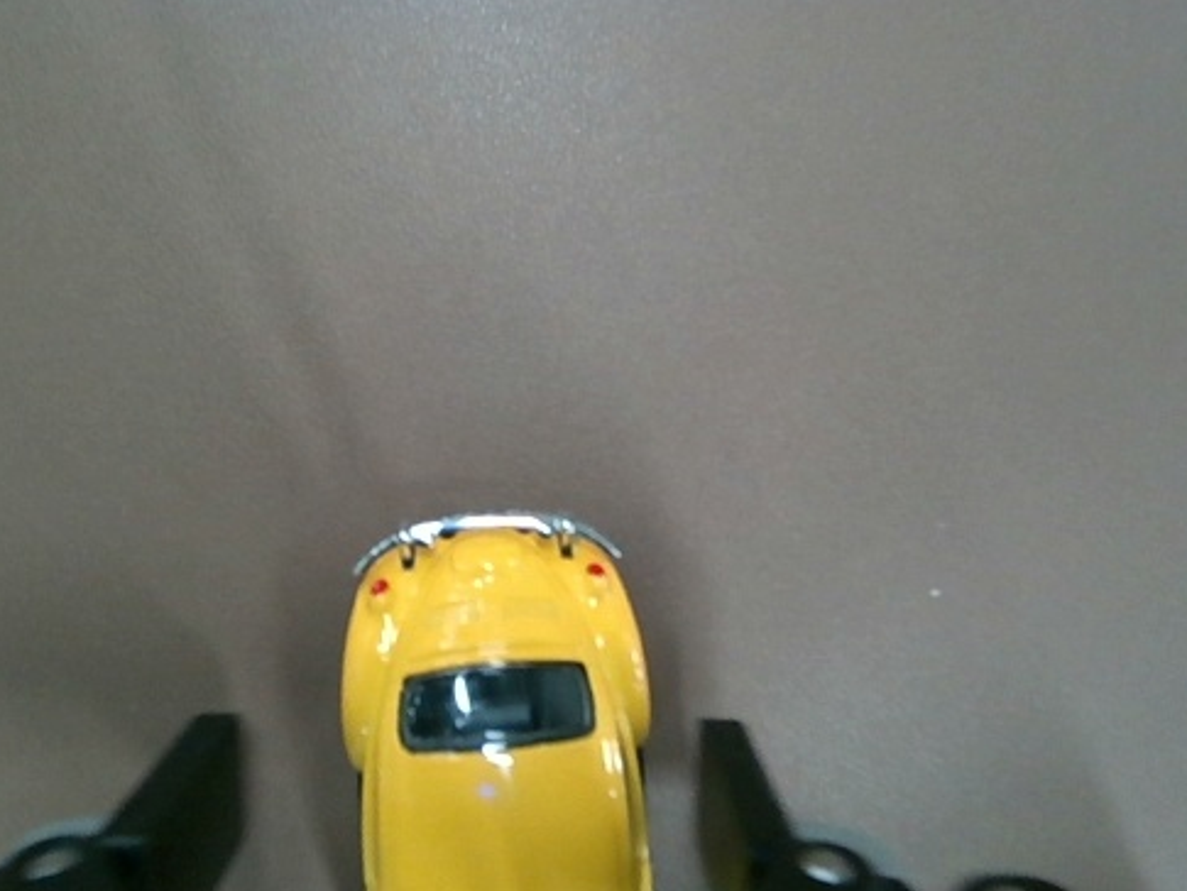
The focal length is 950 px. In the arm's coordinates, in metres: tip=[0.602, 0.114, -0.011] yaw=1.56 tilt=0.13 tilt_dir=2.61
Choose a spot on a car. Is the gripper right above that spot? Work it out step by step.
Car: at (498, 799)
Spot straight below the gripper: (477, 755)
Error right in the picture ≈ 0.002 m
Error up in the picture ≈ 0.008 m, after correcting for the viewing angle (in raw pixels, the point is below the landing spot)
Picture right, in the arm's axes = (cos(yaw), sin(yaw)) = (cos(1.56), sin(1.56)) = (0.011, 1.000)
Picture up, in the arm's axes = (-sin(yaw), cos(yaw)) = (-1.000, 0.011)
Move = error right × picture right + error up × picture up = 0.002 × (0.011, 1.000) + 0.008 × (-1.000, 0.011) = (-0.008, 0.002) m
New position = tip + move = (0.602, 0.114) + (-0.008, 0.002) = (0.594, 0.116) m
Length of the move = √((-0.008)² + 0.002²) = 0.008 m
Lined up (within 0.02 m)? 0.008 < 0.02, so yes
